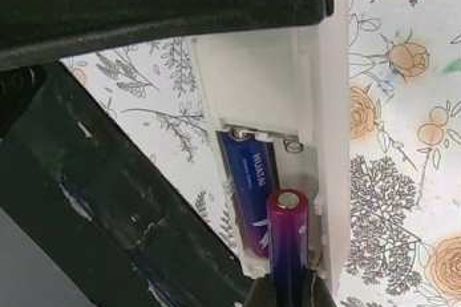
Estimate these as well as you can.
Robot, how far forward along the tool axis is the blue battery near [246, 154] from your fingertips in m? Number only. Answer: 0.007
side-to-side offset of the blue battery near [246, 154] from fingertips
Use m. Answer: left: 0.010
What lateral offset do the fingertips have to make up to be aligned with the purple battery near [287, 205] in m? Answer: left: 0.001
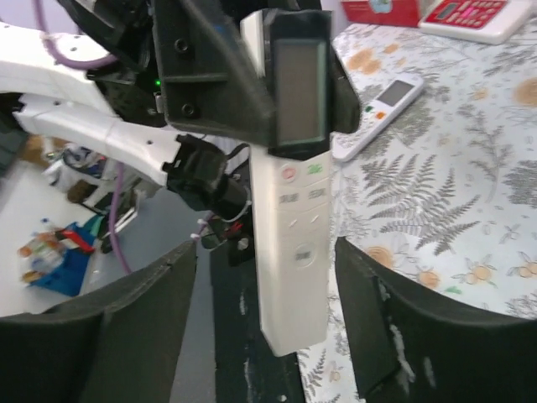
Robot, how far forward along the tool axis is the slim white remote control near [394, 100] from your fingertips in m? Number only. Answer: 0.289
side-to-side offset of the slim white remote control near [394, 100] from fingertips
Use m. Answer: right: 0.160
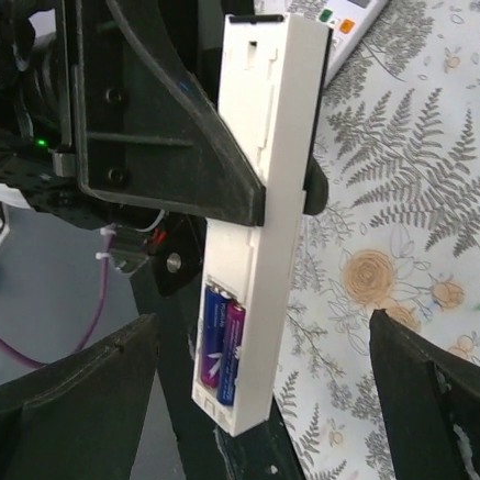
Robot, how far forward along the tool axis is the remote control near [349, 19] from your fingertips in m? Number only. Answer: 0.277
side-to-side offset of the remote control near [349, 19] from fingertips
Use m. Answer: right: 0.063
